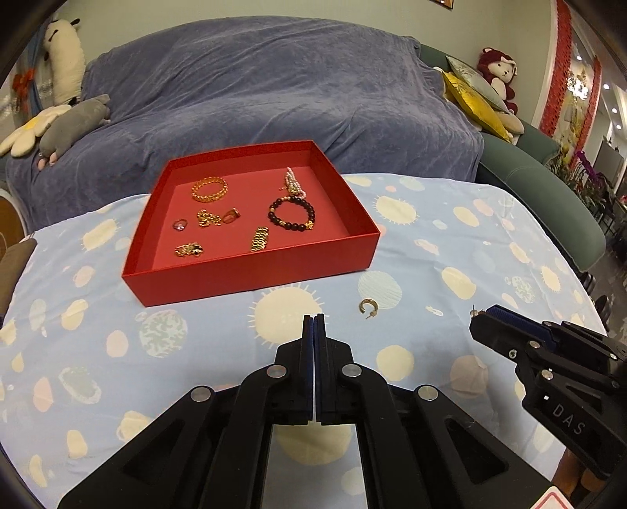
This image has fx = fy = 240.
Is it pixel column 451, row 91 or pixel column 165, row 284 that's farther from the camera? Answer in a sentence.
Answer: That would be pixel column 451, row 91.
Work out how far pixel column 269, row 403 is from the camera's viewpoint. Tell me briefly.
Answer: 2.6in.
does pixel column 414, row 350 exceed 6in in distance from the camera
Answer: Yes
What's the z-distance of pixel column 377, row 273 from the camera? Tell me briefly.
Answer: Somewhere near 10.0in.
